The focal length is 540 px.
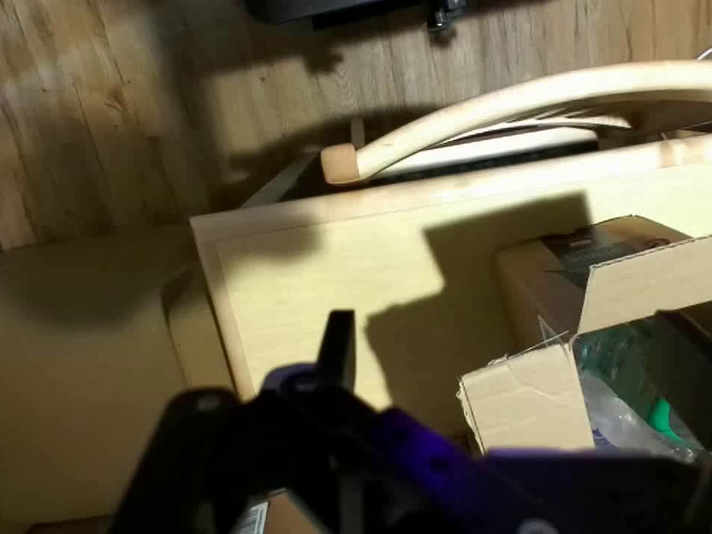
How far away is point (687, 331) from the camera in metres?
0.134

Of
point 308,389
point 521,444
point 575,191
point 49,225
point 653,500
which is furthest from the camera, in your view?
point 49,225

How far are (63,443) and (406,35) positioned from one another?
1.098 metres

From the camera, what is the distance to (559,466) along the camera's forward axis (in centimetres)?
9.1

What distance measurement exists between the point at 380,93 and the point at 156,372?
822 millimetres

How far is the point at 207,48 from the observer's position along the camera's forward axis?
132.4 cm

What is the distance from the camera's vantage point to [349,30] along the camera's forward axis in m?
1.293

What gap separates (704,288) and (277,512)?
546 millimetres

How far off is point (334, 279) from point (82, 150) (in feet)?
3.482

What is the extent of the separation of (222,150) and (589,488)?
140.0 cm

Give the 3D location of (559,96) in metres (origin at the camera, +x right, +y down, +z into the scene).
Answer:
(0.176, -0.147, 0.458)

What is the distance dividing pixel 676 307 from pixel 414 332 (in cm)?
32.7

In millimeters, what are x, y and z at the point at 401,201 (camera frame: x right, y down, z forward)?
(51, -73, 601)

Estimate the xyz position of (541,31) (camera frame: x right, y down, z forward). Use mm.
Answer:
(445, -564, 1272)

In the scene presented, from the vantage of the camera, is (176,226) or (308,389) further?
(176,226)

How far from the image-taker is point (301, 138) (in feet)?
4.515

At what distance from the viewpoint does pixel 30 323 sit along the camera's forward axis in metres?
0.913

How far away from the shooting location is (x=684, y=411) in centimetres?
13.3

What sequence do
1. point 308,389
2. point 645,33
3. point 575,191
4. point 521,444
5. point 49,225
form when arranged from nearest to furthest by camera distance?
point 308,389 < point 521,444 < point 575,191 < point 645,33 < point 49,225

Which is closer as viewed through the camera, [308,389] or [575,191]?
[308,389]

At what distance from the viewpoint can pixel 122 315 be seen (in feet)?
2.966

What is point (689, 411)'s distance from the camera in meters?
0.130
